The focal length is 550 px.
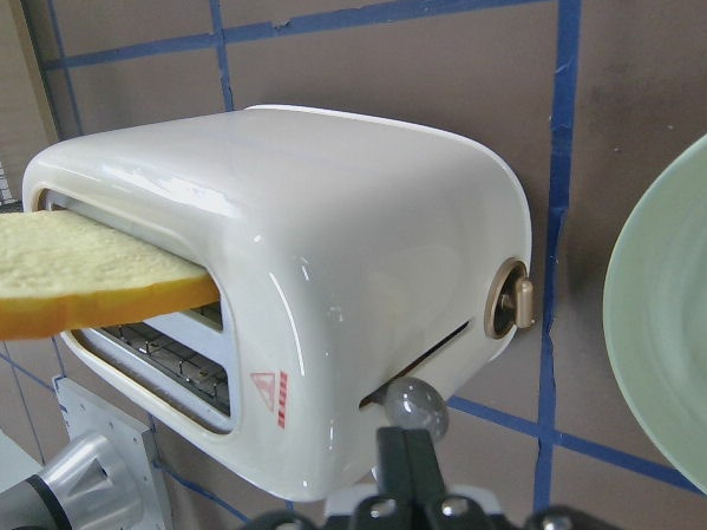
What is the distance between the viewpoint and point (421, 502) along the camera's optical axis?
118 millimetres

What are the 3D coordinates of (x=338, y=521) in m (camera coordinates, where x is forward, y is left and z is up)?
(0.118, 0.003, -0.055)

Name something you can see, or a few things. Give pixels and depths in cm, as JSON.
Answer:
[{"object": "gold dial", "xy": [510, 302], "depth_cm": 25.7}, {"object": "grey lever knob", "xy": [413, 407], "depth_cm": 18.2}]

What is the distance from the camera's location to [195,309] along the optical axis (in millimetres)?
233

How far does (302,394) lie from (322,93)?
22.1 cm

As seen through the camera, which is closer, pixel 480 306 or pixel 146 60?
pixel 480 306

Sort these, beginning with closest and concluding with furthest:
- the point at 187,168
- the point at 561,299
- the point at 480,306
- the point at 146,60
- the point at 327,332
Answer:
the point at 327,332
the point at 187,168
the point at 480,306
the point at 561,299
the point at 146,60

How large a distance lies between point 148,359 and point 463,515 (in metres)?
0.200

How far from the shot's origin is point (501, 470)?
1.153ft

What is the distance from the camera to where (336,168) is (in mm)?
223

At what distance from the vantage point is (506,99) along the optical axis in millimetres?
271

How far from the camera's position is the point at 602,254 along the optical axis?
266 millimetres

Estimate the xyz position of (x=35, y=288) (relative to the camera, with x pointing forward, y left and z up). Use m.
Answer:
(0.181, 0.104, -0.008)

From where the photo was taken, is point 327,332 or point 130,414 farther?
point 130,414

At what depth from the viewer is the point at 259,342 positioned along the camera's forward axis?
19.0 cm

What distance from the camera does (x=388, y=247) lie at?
7.75 inches

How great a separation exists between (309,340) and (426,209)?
0.247 ft

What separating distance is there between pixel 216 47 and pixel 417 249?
0.269 m
